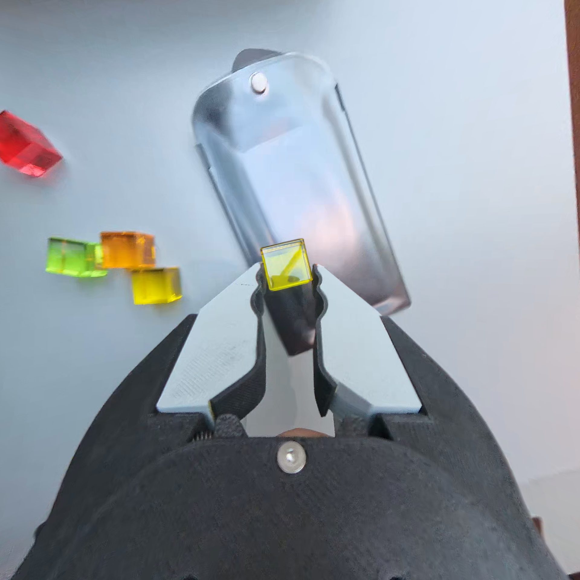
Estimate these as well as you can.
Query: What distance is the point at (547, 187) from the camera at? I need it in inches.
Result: Around 8.2 inches.
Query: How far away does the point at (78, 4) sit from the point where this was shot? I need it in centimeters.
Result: Around 17.3 centimeters.
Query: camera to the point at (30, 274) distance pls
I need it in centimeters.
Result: Around 19.2 centimeters.
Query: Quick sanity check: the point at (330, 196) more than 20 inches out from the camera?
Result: No.
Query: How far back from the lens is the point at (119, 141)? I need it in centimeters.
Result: Around 18.5 centimeters.
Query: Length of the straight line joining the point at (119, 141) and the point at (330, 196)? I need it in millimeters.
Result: Around 166 millimeters.
